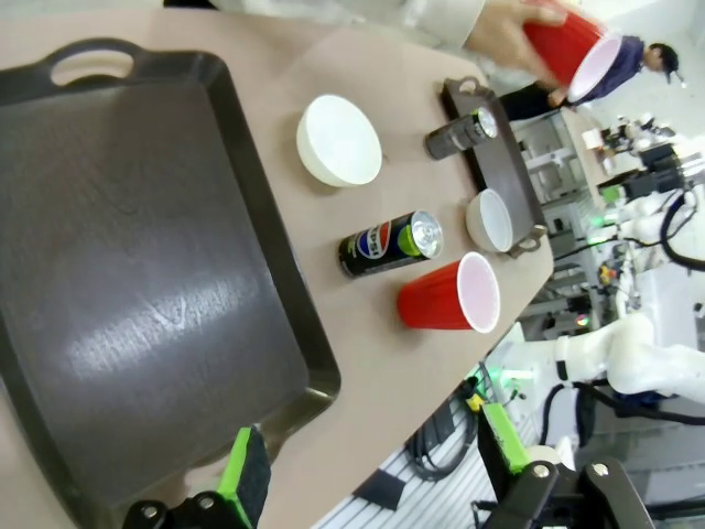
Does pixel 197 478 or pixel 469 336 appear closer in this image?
pixel 197 478

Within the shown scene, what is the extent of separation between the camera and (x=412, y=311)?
489 mm

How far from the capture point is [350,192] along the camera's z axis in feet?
1.685

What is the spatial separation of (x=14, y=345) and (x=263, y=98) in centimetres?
37.6

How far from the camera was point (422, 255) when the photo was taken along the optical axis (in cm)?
39.2

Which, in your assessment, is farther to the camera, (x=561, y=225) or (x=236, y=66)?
(x=561, y=225)

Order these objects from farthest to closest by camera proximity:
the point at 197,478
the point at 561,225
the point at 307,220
1. the point at 561,225
2. the point at 307,220
3. the point at 197,478

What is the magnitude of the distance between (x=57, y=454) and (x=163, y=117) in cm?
32.0

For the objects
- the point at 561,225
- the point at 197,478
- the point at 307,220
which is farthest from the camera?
the point at 561,225

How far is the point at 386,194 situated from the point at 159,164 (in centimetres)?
32.2

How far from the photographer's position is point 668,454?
1.849m

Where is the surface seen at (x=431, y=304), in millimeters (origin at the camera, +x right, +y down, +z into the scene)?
(102, 37, 459)

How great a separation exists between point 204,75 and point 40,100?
18.1 centimetres

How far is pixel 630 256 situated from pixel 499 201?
207.1 cm

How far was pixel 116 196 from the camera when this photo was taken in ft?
1.000

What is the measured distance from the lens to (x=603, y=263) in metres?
2.186

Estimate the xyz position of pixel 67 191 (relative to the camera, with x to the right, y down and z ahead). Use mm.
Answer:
(-229, -68, 272)

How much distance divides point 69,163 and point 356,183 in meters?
0.302

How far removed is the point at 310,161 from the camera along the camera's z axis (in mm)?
432

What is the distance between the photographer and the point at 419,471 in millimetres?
681

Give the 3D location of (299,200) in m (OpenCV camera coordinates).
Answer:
(-0.052, -0.085, 0.455)

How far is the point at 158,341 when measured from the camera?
31.4cm

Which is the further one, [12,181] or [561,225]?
[561,225]
